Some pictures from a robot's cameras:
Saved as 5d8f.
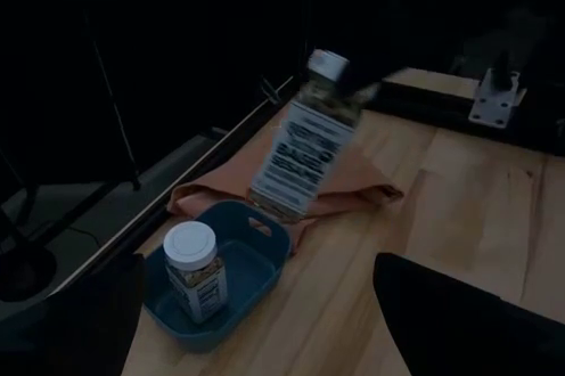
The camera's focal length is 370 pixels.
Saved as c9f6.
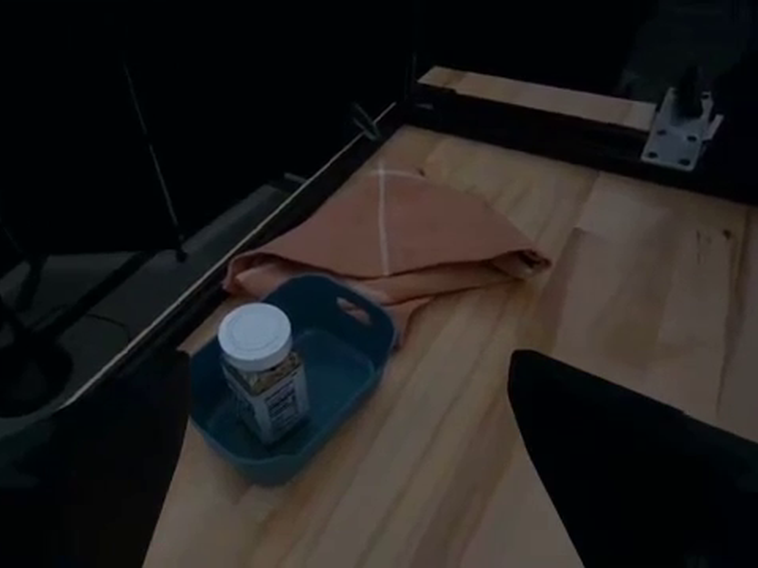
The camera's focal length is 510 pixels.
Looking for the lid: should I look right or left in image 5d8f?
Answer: left
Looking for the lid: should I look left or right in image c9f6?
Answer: left
